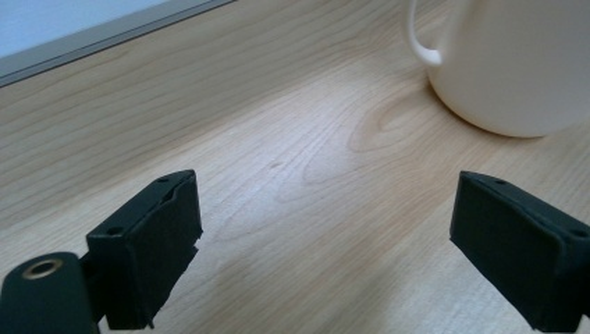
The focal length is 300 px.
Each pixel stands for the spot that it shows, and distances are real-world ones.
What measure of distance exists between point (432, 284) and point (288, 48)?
151 millimetres

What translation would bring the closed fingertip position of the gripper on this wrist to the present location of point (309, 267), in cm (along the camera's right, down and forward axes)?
(-0.4, 3.2, 0.6)

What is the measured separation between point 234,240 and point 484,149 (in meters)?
0.13

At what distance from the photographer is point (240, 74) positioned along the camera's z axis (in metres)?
0.17

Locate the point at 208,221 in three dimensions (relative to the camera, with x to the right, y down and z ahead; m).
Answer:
(-0.037, 0.023, 0.126)

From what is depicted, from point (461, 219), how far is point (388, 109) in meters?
0.10

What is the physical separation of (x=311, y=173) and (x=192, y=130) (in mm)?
63

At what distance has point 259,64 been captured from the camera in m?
0.18

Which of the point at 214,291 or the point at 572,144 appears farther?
the point at 572,144

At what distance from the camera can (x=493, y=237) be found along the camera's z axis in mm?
73

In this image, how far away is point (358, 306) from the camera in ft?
0.37

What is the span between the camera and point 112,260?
61 mm

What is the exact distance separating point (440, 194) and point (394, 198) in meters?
0.02

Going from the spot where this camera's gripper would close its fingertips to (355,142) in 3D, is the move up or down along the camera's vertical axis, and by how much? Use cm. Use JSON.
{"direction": "up", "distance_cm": 2.0}

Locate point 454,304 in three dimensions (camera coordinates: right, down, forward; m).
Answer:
(0.061, 0.052, 0.115)

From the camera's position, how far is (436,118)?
0.17 metres

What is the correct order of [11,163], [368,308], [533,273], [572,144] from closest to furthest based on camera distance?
1. [533,273]
2. [368,308]
3. [11,163]
4. [572,144]

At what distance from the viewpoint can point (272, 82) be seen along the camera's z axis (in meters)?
0.17

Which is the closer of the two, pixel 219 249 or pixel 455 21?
pixel 219 249

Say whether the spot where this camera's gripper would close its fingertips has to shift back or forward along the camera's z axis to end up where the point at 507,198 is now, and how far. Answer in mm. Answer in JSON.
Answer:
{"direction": "back", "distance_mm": 44}

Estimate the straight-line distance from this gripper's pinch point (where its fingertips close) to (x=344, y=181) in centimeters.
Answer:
3.0

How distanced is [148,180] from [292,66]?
10.3 centimetres

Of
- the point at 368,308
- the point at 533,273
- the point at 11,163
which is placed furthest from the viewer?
the point at 11,163

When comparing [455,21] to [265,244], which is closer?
[265,244]

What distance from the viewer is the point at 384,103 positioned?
0.17 metres

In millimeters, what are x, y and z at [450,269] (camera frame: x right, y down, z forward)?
(63, 41, 122)

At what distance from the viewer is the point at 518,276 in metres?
0.07
